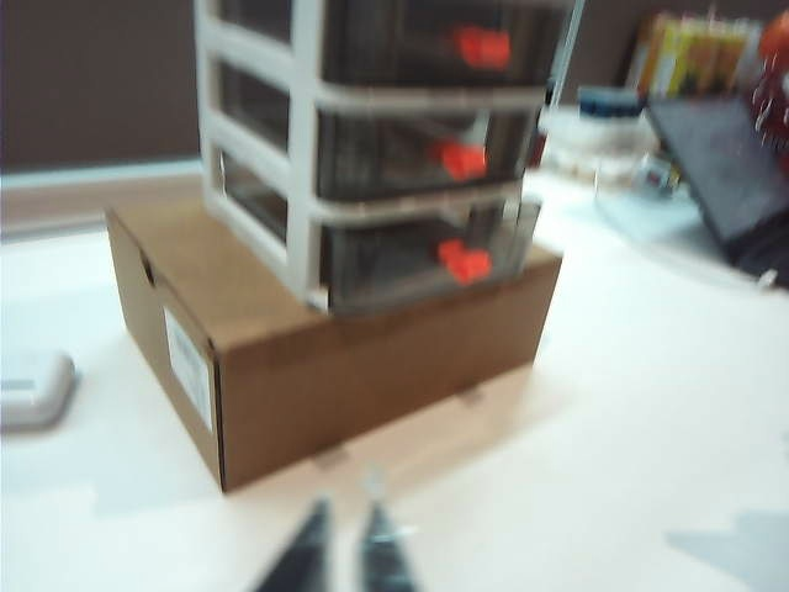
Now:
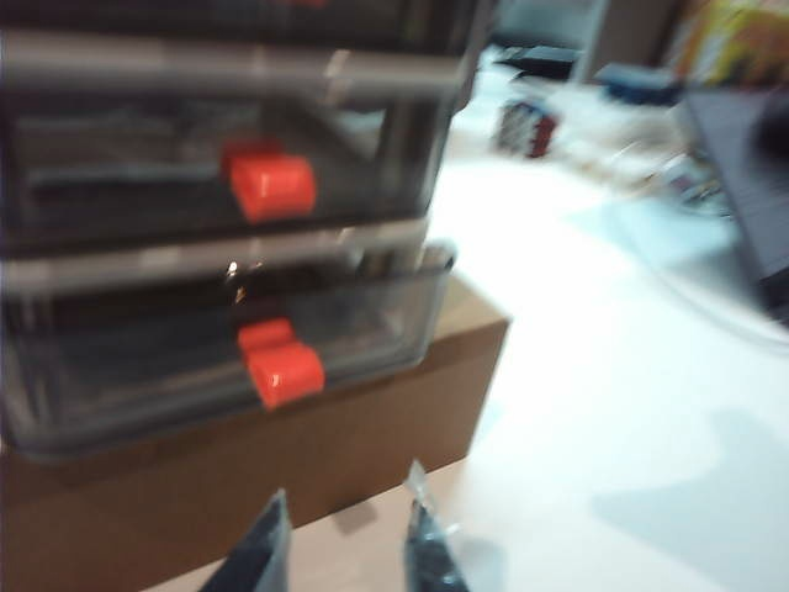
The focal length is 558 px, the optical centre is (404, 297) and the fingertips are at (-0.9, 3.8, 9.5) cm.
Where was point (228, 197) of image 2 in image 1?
[436, 170]
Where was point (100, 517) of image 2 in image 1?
[352, 371]
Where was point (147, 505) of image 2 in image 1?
[373, 367]
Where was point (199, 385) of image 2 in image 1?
[417, 278]
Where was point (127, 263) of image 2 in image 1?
[395, 205]
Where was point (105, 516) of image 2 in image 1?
[355, 371]
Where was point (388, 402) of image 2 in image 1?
[494, 311]
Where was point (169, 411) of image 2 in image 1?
[404, 293]
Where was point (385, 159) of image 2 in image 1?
[490, 153]
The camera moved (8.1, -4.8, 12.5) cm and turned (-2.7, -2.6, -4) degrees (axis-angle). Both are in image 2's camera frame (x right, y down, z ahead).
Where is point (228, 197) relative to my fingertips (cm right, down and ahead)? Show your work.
Match in image 1: (436, 170)
Lens distortion: small
With the camera's turn undone = (436, 170) rotated by (2.7, 2.6, 4) degrees = (472, 145)
Shift in x = 472 - 228 = 244 px
Pixels from centre = 472 - 404 = 68 px
Depth = (focal length * move right - pixels from centre * move ahead) / shift = (558 * 8.1 - 68 * 12.5) / 244 = (4519.8 - 850) / 244 = 3669.8 / 244 = 15.0 cm
Right of the camera = (x - centre x) * depth / focal length = (228 - 404) * 15.0 / 558 = -4.7 cm
Down from the camera = (y - centre y) * depth / focal length = (197 - 297) * 15.0 / 558 = -2.7 cm
Offset = (right, down, depth) - fingertips = (-4.7, -2.7, 15.0) - (-0.9, 3.8, 9.5) = (-3.8, -6.5, 5.5) cm
Between the fingers? no
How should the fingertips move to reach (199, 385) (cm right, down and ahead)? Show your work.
Match in image 1: (417, 278)
Lens distortion: small
With the camera's turn undone = (417, 278) rotated by (2.7, 2.6, 4) degrees = (445, 253)
Shift in x = 445 - 199 = 246 px
Pixels from centre = 445 - 404 = 41 px
Depth = (focal length * move right - pixels from centre * move ahead) / shift = (558 * 8.1 - 41 * 12.5) / 246 = (4519.8 - 512.5) / 246 = 4007.3 / 246 = 16.3 cm
Right of the camera = (x - centre x) * depth / focal length = (199 - 404) * 16.3 / 558 = -6.0 cm
Down from the camera = (y - centre y) * depth / focal length = (385 - 297) * 16.3 / 558 = 2.6 cm
Offset = (right, down, depth) - fingertips = (-6.0, 2.6, 16.3) - (-0.9, 3.8, 9.5) = (-5.1, -1.2, 6.8) cm
Between the fingers? no
